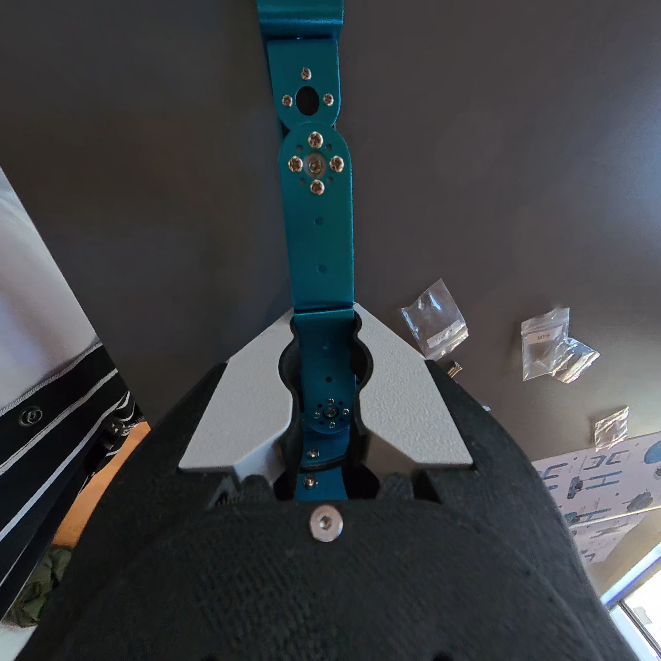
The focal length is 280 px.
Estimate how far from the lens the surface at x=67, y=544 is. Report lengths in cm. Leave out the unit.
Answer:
195
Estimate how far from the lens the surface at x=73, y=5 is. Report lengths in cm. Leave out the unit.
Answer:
11
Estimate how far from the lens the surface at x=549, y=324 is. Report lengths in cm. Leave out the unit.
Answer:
23
